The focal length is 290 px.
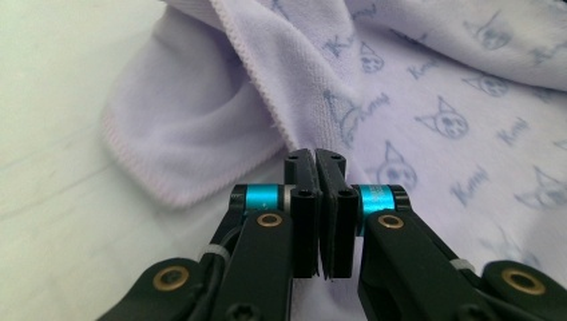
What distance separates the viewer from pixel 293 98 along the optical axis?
131mm

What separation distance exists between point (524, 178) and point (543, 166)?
17 mm

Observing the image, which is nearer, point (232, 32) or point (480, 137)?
point (232, 32)

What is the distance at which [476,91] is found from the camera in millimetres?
183

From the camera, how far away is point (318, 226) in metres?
0.081

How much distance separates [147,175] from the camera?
12.4 centimetres

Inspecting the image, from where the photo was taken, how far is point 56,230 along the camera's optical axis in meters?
0.110

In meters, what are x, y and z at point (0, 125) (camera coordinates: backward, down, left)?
(-0.131, -0.016, 0.129)

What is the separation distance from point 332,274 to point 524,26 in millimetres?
206

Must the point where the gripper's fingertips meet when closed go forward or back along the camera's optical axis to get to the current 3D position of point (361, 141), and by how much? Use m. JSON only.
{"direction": "forward", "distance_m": 0.037}

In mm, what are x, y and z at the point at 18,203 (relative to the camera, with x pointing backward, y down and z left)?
(-114, 17, 105)

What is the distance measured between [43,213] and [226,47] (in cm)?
11.4

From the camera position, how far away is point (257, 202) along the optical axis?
8.3 cm

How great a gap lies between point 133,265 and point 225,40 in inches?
4.72

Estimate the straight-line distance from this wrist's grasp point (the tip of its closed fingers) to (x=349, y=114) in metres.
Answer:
0.046

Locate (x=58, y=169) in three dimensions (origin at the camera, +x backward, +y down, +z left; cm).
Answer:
(-12.3, 0.4, 9.7)

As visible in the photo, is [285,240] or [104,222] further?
[104,222]

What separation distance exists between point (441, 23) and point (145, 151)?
190 mm

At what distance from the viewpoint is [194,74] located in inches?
6.03

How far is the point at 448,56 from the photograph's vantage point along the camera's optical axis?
198 millimetres

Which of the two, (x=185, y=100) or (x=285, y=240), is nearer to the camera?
(x=285, y=240)

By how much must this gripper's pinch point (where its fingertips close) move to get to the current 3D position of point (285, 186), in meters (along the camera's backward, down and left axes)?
(0.029, 0.000, 0.009)

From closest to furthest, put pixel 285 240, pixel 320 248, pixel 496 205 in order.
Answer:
1. pixel 285 240
2. pixel 320 248
3. pixel 496 205

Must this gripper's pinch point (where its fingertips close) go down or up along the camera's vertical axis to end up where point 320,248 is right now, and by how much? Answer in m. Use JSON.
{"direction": "down", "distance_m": 0.020}

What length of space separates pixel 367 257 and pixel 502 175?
4.73 inches

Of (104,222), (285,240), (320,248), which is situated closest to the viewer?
(285,240)

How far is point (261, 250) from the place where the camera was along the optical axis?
2.40 inches
